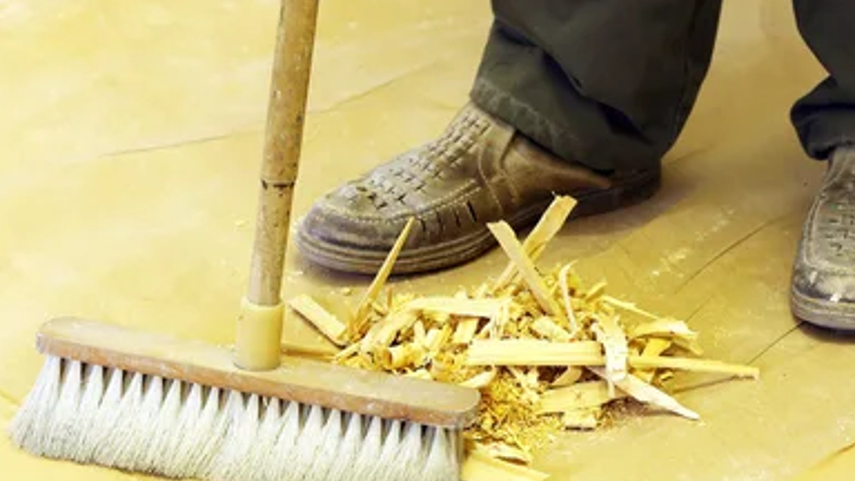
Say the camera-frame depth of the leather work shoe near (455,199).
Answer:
approximately 193.0 cm
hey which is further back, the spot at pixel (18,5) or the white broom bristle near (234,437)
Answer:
the spot at pixel (18,5)
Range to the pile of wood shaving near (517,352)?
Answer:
approximately 175.9 cm
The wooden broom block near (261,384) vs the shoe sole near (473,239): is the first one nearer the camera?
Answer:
yes
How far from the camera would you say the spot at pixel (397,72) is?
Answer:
approximately 225.4 cm
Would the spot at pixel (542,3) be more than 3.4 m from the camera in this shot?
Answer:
no
